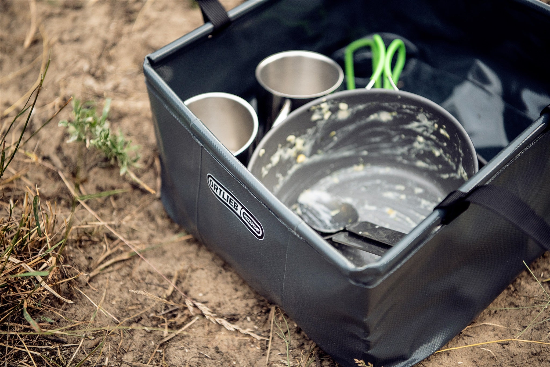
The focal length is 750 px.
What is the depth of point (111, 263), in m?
0.645
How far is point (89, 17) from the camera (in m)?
0.825
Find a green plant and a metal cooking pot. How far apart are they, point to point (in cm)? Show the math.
Green plant: at (103, 137), depth ≈ 65.7 cm
Metal cooking pot: at (368, 155), depth ≈ 70.9 cm
Difference across the image ≈ 24.0 cm
Depth difference = 70.9 - 65.7 = 5.2 cm
Total distance = sqrt(difference across the image^2 + depth difference^2) = sqrt(24.0^2 + 5.2^2) = 24.6 cm
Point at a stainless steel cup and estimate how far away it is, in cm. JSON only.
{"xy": [294, 82], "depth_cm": 71.5}
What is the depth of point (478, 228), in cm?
54.1
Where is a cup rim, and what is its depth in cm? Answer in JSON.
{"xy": [299, 54], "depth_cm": 69.1}
